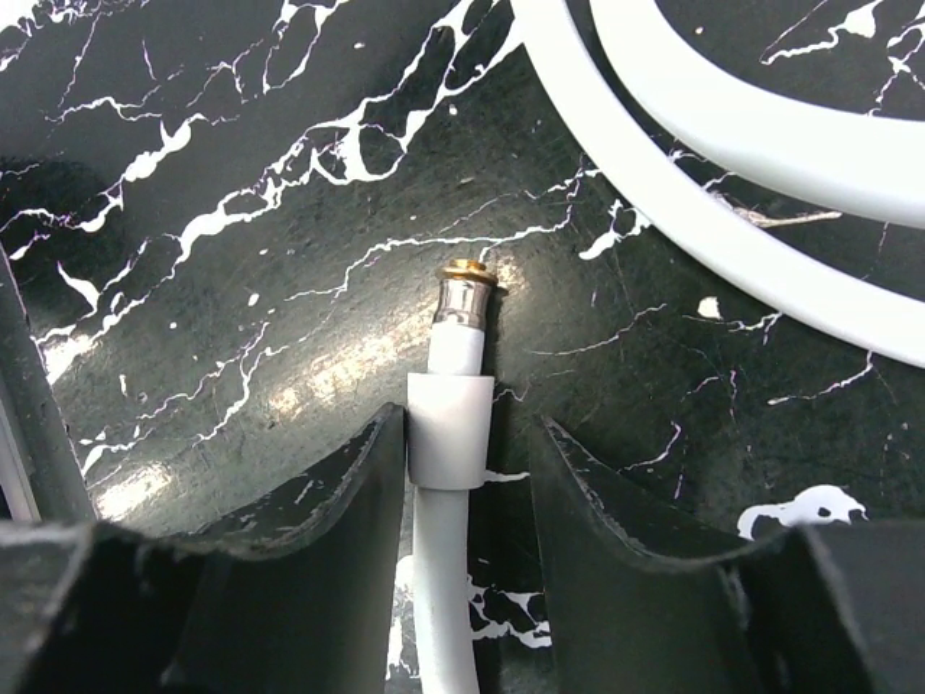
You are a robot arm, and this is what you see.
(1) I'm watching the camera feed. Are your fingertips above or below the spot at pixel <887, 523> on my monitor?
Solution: Above
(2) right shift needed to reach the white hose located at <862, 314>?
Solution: Yep
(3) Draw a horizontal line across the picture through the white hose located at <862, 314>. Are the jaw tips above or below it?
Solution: Below
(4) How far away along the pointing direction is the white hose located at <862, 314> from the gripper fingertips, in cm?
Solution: 0.8
